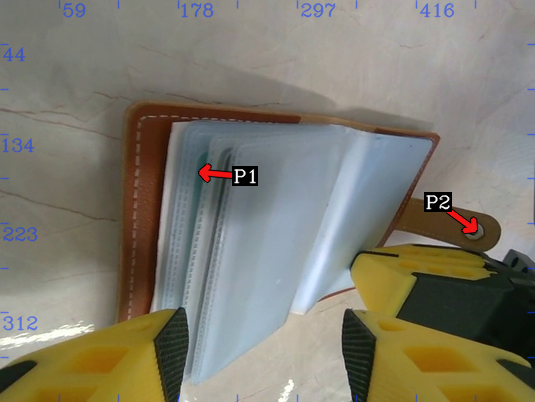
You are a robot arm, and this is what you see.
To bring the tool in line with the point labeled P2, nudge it right.
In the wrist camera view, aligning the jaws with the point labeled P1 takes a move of 17 millimeters left and 40 millimeters up.
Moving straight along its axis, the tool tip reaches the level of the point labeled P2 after 84 millimeters.
